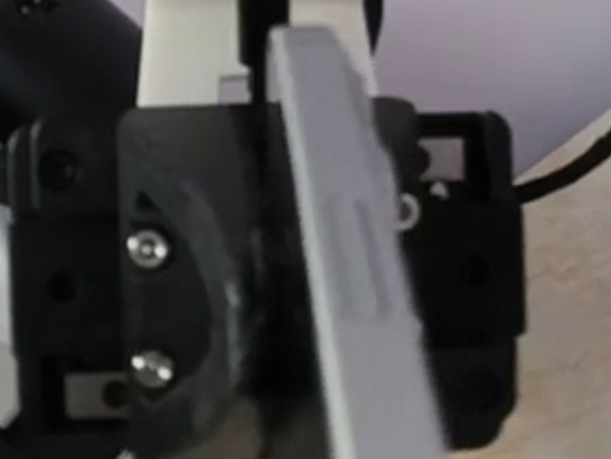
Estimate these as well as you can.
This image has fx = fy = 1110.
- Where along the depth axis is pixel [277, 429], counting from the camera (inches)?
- 5.8 in
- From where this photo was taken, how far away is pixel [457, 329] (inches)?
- 8.7 in
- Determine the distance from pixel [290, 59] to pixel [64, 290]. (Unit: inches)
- 4.1 in
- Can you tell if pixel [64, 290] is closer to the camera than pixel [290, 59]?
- nope
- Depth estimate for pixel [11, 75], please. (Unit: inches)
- 10.7 in
